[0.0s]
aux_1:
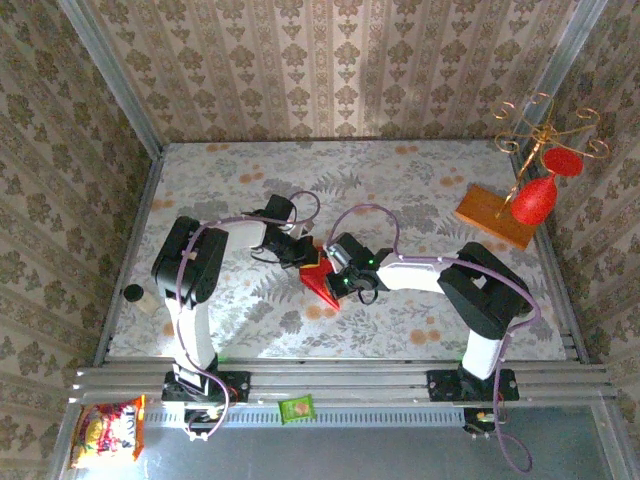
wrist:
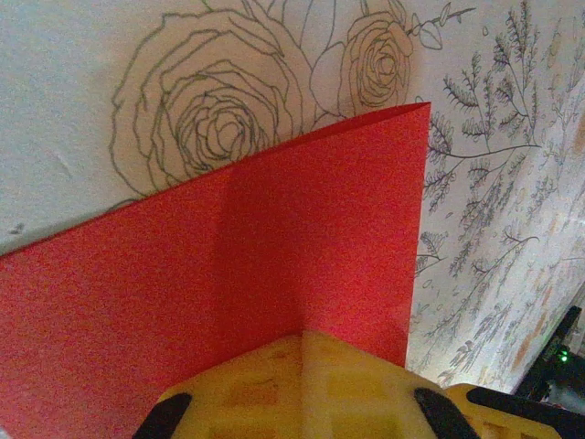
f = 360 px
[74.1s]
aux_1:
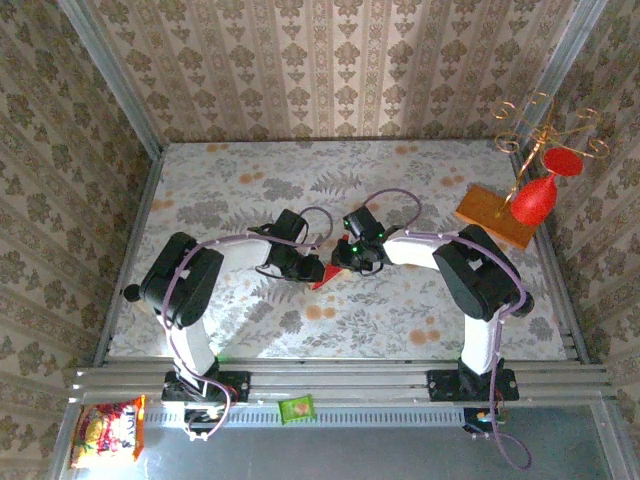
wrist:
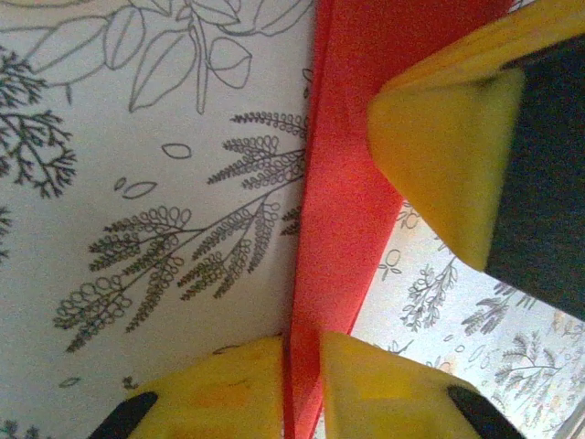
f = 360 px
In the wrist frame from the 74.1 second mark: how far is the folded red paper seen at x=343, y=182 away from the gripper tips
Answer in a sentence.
From the fingertips, the distance to the folded red paper seen at x=343, y=182 comes to 45 millimetres.
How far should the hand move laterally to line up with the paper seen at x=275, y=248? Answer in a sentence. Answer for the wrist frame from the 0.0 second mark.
The off-center distance of the paper seen at x=275, y=248 from the gripper centerline is 6 millimetres to the left.
